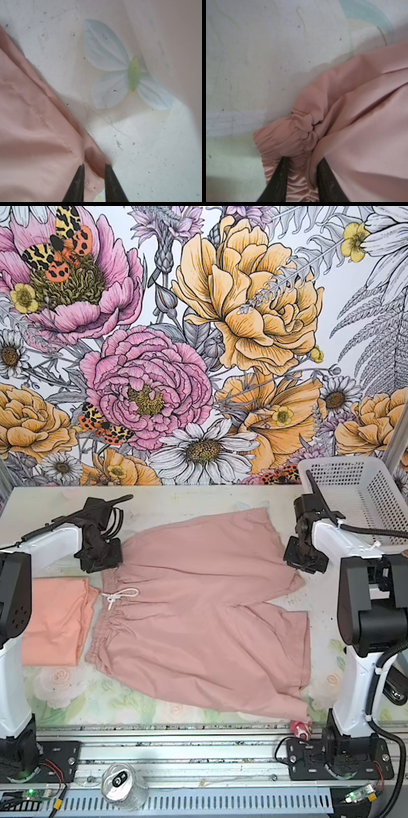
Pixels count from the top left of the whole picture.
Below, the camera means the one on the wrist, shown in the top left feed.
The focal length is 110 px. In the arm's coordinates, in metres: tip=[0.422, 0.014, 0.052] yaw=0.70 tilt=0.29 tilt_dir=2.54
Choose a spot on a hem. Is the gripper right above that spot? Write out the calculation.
Hem: at (93, 153)
Spot straight below the gripper: (96, 146)
Offset right in the picture ≈ -0.004 m
Offset up in the picture ≈ -0.009 m
Picture right, in the arm's axes = (cos(yaw), sin(yaw)) = (cos(0.70), sin(0.70)) = (0.765, 0.644)
Picture up, in the arm's axes = (-sin(yaw), cos(yaw)) = (-0.644, 0.765)
Move = offset right × picture right + offset up × picture up = -0.004 × (0.765, 0.644) + (-0.009) × (-0.644, 0.765) = (0.003, -0.009) m
Goal = tip + move = (0.422, 0.014) + (0.003, -0.009) = (0.425, 0.005) m
Distance to move = √(0.003² + (-0.009)²) = 0.009 m
Lined up (within 0.02 m)? 0.009 < 0.02, so yes
